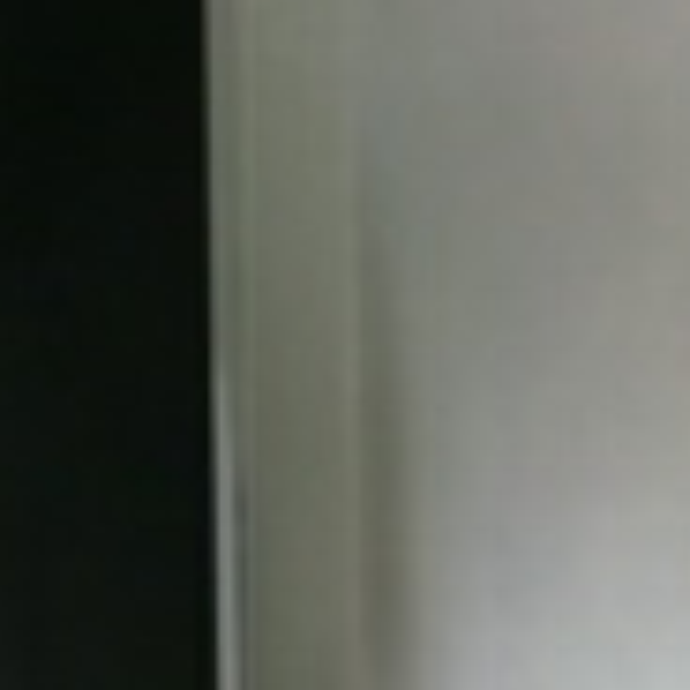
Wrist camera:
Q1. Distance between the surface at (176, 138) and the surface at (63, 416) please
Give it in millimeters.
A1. 23 mm or so.

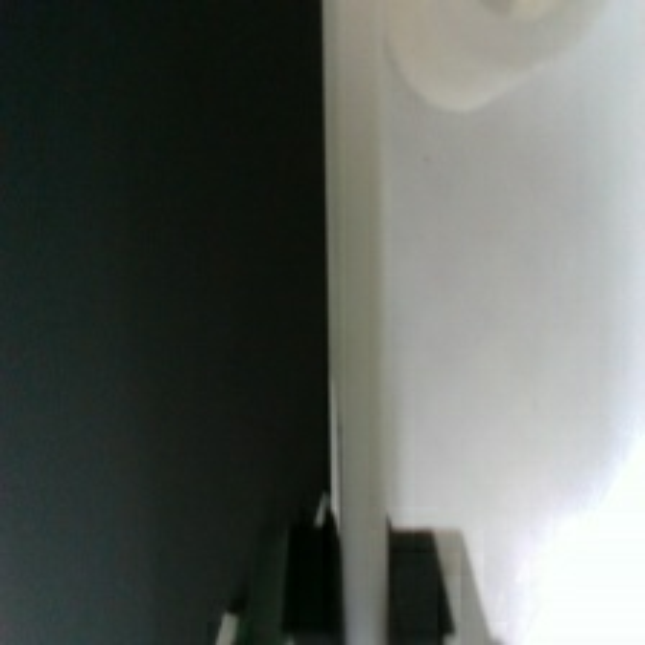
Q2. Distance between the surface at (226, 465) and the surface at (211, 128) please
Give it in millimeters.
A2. 69 mm or so.

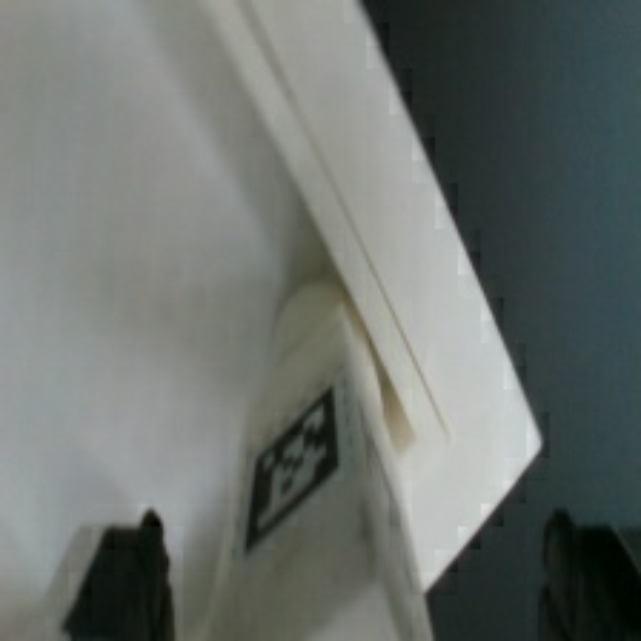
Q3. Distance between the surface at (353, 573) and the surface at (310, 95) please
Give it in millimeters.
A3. 70 mm or so.

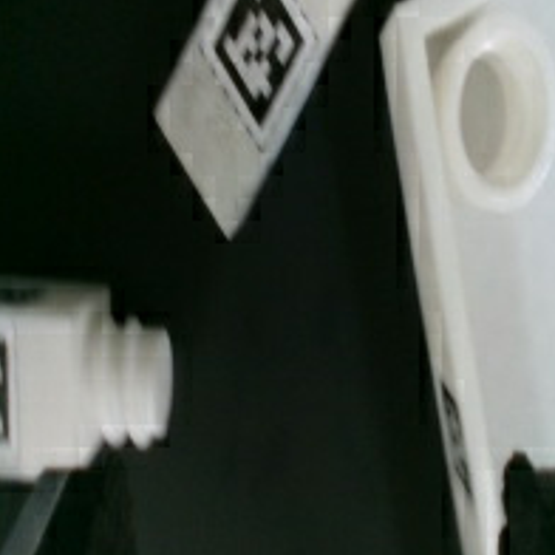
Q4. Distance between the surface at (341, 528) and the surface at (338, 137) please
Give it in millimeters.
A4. 85 mm or so.

